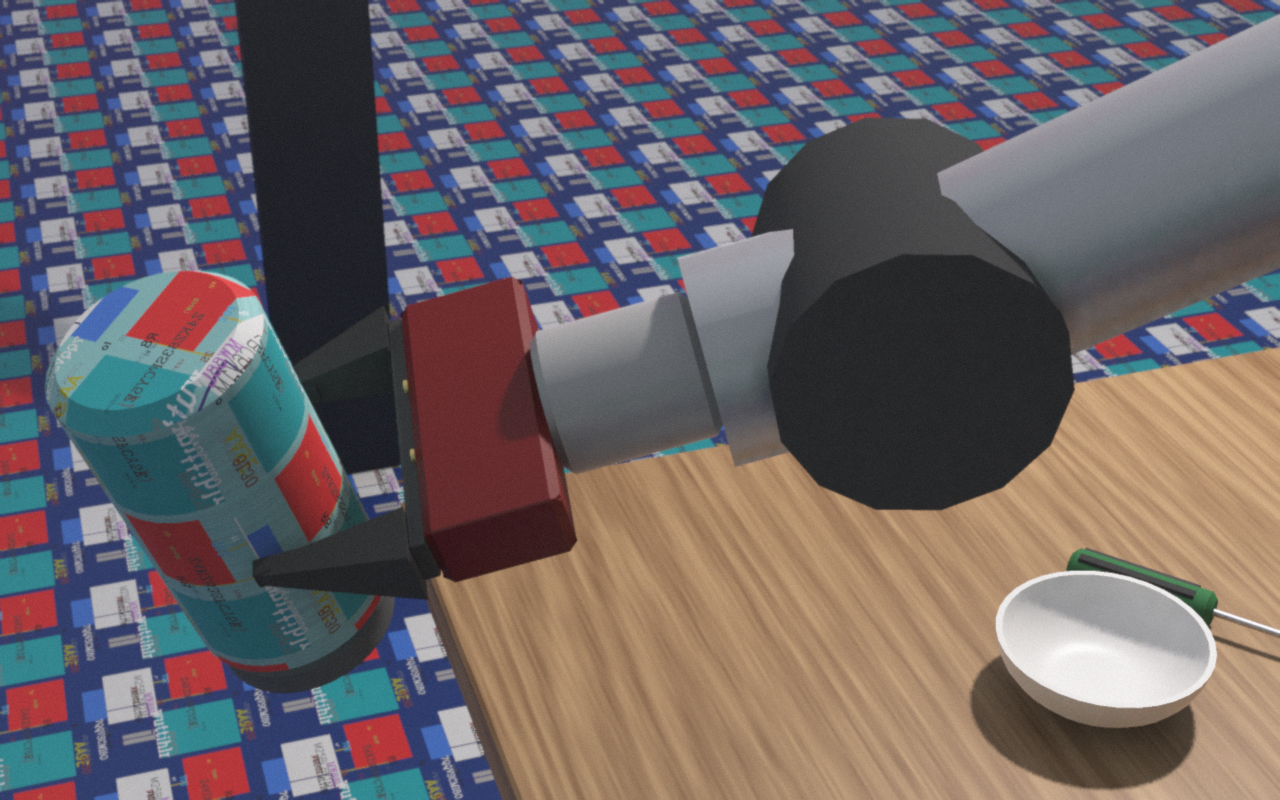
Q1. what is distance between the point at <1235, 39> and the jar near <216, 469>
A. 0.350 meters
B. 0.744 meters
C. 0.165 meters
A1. A

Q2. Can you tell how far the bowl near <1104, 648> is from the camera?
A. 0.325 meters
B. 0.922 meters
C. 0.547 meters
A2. B

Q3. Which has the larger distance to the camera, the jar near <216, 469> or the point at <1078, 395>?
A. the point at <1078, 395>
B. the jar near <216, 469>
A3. A

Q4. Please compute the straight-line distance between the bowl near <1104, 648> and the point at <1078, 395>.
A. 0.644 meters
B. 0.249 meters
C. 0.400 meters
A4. B

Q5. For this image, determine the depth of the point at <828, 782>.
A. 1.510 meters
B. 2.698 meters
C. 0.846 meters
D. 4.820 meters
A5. C

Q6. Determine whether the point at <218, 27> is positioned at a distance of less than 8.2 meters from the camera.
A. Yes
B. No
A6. A

